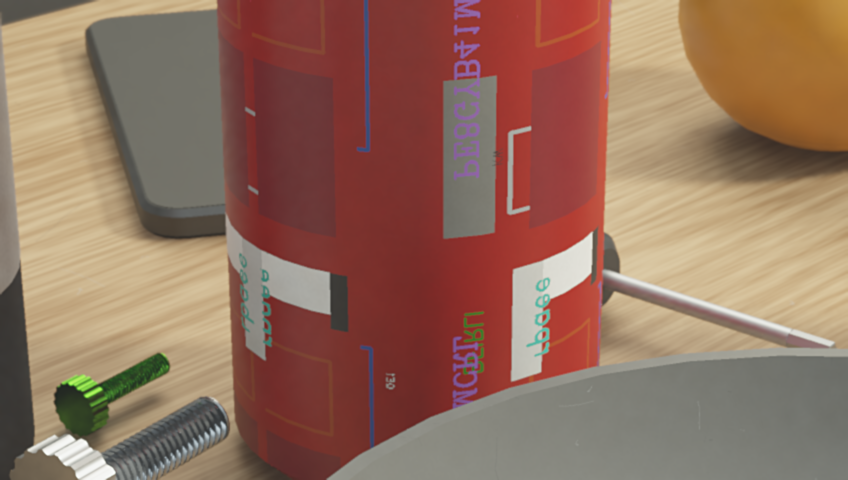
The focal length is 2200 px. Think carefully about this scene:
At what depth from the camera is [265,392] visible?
0.422 m

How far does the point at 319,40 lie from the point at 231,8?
0.076ft

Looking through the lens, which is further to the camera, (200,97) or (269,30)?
(200,97)

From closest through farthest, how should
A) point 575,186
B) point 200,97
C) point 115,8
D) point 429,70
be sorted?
point 429,70 < point 575,186 < point 200,97 < point 115,8

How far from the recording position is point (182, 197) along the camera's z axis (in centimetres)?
54.4

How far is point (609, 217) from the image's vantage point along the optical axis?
55.3cm

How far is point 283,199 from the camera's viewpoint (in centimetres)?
40.1

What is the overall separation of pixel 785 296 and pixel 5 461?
0.186 meters

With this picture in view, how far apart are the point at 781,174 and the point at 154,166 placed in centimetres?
16.4

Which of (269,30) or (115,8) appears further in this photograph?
(115,8)

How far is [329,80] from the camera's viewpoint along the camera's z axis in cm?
38.5

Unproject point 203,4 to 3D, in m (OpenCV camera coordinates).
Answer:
(-0.071, -0.076, 0.711)

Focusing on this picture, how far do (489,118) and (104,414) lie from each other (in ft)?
0.371

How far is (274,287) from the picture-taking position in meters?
0.410

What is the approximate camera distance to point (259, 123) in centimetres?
39.9

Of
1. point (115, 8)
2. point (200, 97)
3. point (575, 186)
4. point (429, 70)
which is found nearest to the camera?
point (429, 70)

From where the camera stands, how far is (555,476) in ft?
1.219

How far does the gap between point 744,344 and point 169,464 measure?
0.459 ft

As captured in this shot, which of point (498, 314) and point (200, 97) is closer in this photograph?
point (498, 314)

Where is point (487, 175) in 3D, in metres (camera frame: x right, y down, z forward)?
(0.011, -0.011, 0.392)

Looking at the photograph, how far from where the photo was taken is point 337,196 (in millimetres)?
394

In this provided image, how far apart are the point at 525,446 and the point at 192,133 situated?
0.236 m

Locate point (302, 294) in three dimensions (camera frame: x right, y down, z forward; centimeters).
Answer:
(-2.2, 1.0, 40.6)
